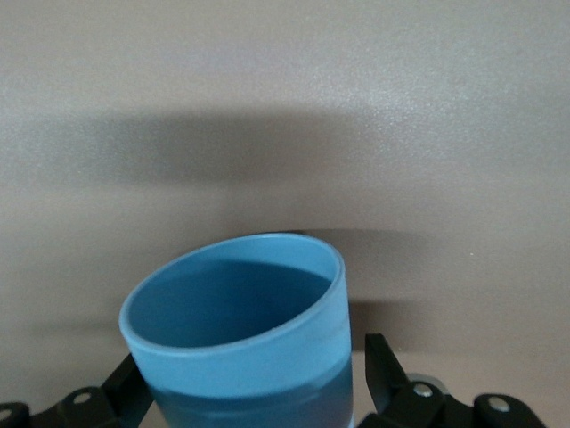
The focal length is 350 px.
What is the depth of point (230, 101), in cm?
13.9
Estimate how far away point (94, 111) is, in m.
0.144
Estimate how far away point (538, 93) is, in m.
0.130
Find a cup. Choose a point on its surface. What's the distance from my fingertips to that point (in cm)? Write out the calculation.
Where the fingertips would meet: pixel (264, 341), depth ≈ 16.4 cm
Cup: pixel (236, 330), depth ≈ 15.7 cm
Ahead = object depth − fingertip depth = 15.7 − 16.4 = -0.7 cm
Right of the fingertips ≈ -1.2 cm
Down from the fingertips ≈ -0.7 cm
Distance = √(ahead² + right² + down²) = √((-0.7)² + (-1.2)² + (-0.7)²) = 1.6 cm
